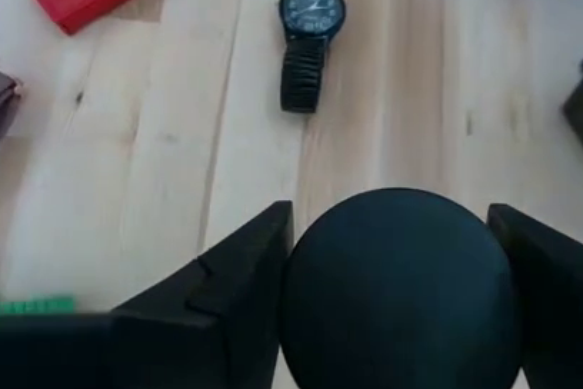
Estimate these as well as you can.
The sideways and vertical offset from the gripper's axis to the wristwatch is 1.3 inches left and 0.8 inches up.
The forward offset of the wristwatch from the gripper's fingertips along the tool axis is 6.2 inches.
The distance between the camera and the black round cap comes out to 3.1 inches.
